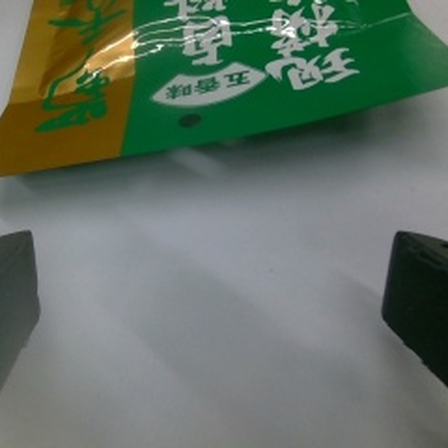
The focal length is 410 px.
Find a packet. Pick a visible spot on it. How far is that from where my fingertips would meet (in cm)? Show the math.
Where the fingertips would meet: pixel (205, 247), depth ≈ 11.2 cm
Packet: pixel (150, 75), depth ≈ 16.0 cm
Ahead = object depth − fingertip depth = 16.0 − 11.2 = 4.8 cm
Right of the fingertips ≈ -1.8 cm
Down from the fingertips ≈ -6.5 cm
Total distance = √(ahead² + right² + down²) = √(4.8² + (-1.8)² + (-6.5)²) = 8.3 cm
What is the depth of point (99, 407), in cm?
11.2
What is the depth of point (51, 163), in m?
0.137
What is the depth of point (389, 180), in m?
0.127
